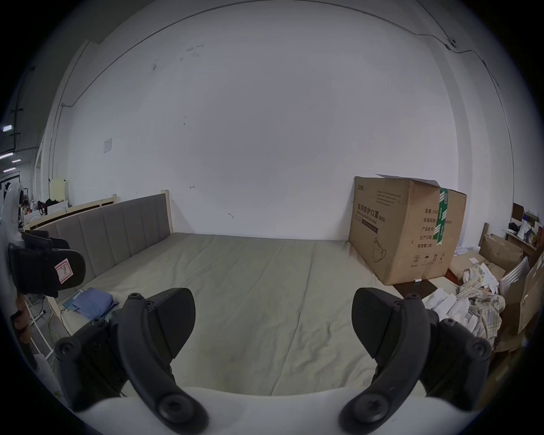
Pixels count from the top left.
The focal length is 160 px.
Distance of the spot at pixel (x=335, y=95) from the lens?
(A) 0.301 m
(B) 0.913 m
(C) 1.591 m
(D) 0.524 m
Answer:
B
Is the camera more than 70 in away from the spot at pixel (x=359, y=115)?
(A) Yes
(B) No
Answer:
B
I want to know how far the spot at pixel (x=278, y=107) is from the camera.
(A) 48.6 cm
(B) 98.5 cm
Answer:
B
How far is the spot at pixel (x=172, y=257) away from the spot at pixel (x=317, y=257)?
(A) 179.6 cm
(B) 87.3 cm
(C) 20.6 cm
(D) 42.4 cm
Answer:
B
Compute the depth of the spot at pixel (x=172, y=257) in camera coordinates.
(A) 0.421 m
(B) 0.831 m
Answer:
B
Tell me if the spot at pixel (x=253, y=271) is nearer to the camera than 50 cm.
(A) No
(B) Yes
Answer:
A
